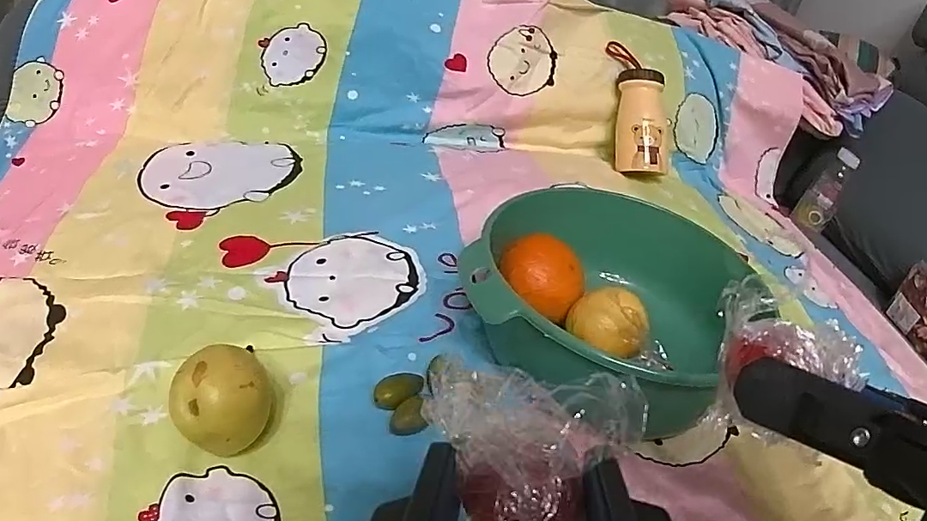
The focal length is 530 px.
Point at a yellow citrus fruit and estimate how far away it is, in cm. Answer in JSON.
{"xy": [609, 318], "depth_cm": 33.8}
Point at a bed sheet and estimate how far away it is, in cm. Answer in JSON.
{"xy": [261, 148], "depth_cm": 47.6}
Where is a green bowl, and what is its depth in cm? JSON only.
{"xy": [623, 240], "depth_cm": 42.3}
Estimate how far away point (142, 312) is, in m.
0.28
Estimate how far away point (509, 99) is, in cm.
60.3
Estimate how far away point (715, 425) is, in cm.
34.3
